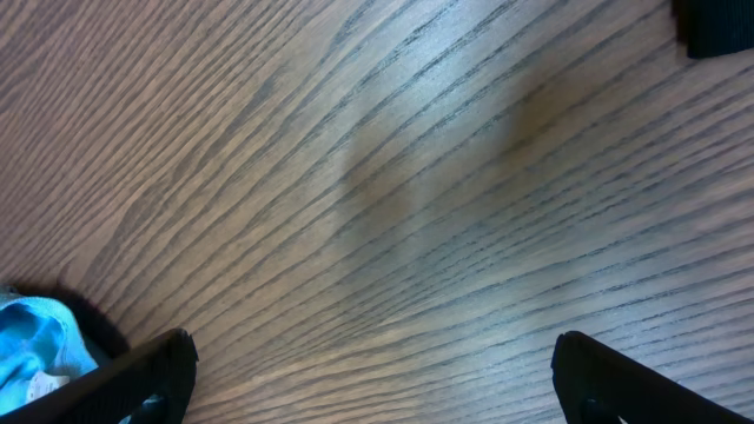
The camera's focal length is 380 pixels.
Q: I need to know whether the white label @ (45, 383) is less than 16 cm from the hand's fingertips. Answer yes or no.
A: no
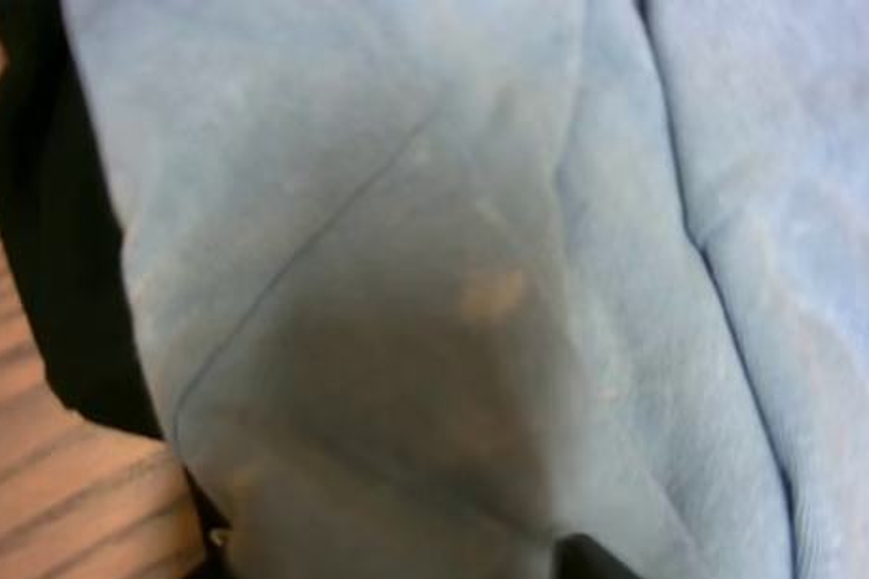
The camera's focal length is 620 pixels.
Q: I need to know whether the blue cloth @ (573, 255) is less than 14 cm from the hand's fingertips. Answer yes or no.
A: yes
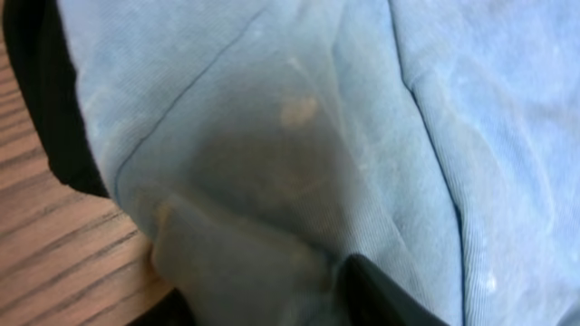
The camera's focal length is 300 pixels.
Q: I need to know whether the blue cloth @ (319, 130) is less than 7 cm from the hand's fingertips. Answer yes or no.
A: yes
